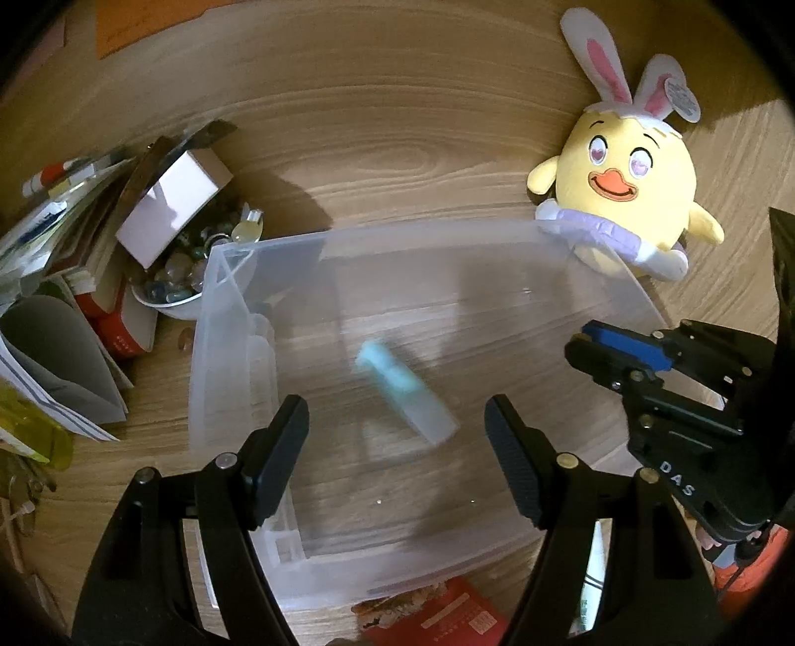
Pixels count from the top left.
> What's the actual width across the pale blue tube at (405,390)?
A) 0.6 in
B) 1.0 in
B
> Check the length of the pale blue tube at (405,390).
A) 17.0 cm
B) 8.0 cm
B
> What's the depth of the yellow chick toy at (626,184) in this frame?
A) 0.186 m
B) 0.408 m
A
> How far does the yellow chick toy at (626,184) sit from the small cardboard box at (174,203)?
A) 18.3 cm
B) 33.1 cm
B
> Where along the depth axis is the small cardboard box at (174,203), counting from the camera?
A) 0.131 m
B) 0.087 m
A
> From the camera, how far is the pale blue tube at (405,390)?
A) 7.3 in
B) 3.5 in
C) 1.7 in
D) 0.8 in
A
